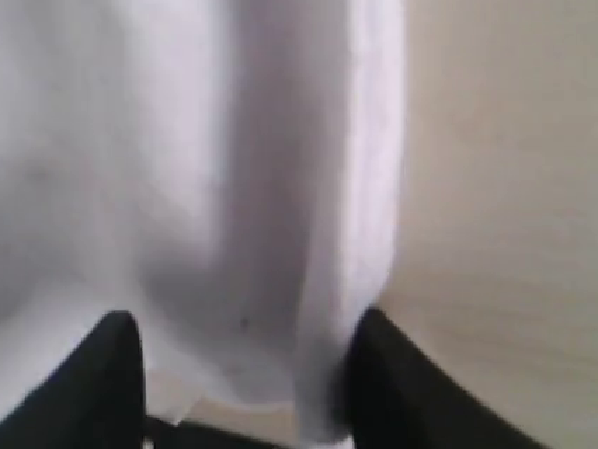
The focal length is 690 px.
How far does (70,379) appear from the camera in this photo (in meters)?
0.090

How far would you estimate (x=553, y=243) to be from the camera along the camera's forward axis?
0.105 metres

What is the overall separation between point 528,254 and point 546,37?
3.8 cm

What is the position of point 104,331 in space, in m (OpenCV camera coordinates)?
(-0.029, 0.016, 0.104)

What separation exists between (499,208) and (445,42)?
0.029 m

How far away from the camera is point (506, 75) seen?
85 mm

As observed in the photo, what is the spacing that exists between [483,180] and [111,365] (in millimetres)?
57

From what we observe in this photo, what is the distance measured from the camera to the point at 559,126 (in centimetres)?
8.9

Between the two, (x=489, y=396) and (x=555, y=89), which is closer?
(x=555, y=89)

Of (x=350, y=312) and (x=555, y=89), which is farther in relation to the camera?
(x=350, y=312)

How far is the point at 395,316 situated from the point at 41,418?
0.223 feet

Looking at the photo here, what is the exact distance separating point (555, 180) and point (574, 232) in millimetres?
10

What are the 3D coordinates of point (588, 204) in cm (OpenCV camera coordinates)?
(3.9, -0.3, 9.7)

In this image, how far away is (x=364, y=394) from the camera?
0.354ft

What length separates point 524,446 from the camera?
0.080 meters

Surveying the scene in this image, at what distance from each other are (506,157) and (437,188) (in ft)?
0.035

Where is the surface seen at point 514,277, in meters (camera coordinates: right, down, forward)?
(0.034, 0.008, 0.113)

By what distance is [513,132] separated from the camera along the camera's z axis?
0.092m

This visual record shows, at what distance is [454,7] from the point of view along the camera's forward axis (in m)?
0.079

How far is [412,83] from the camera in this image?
0.088 m
